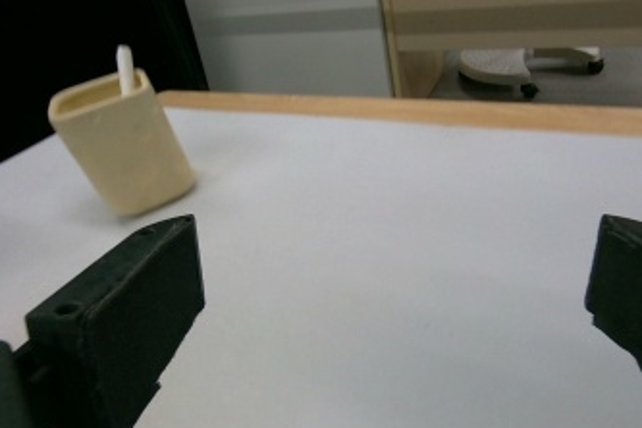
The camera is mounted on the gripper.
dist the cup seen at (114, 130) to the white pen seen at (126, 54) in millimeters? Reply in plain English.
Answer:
The estimated distance from the white pen seen at (126, 54) to the cup seen at (114, 130) is 89 millimeters.
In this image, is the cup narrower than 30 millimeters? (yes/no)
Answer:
No
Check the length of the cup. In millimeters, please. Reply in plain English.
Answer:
The overall length of the cup works out to 132 millimeters.
